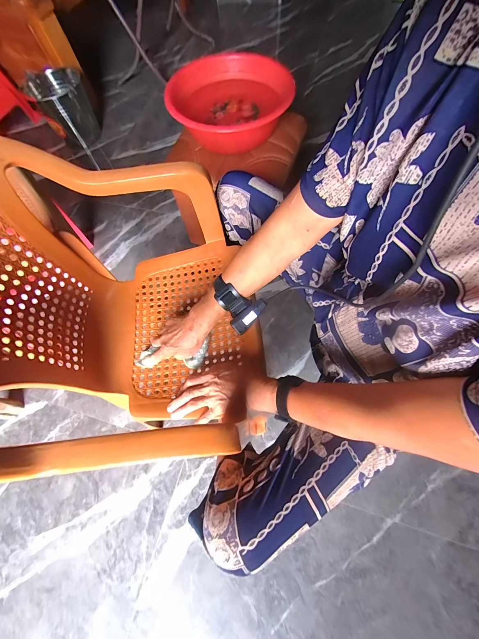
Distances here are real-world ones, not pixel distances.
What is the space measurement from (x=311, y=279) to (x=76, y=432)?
0.805 m

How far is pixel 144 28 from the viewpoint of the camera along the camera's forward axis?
1.387 m

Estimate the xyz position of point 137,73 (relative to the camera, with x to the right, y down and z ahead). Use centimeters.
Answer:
(-60.7, -146.7, 152.8)

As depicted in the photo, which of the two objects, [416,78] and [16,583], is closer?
[416,78]

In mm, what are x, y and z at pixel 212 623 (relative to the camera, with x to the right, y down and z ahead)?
(-62, 688, 581)

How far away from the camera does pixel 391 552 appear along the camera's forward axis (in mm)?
612

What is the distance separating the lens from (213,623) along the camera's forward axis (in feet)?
1.905

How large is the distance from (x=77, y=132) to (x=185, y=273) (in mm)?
1225

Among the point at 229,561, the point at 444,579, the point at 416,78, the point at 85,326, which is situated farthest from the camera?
the point at 444,579

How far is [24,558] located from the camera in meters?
0.650

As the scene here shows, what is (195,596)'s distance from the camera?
0.597 m

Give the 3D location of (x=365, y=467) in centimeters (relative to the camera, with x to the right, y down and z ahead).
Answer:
(18.5, 21.7, 37.7)

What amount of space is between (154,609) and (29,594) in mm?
314

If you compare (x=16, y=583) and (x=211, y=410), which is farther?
(x=16, y=583)

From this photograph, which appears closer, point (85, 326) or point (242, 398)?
point (242, 398)

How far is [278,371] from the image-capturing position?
795 millimetres

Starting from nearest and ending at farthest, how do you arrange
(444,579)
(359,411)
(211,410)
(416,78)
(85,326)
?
(416,78)
(359,411)
(211,410)
(85,326)
(444,579)

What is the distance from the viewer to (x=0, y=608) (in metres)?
0.617

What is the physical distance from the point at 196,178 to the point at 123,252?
0.676m

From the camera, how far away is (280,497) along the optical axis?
1.156ft

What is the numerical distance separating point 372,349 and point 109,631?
2.812ft

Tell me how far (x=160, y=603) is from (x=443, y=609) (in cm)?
64.2

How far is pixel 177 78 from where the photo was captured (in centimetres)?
65.1
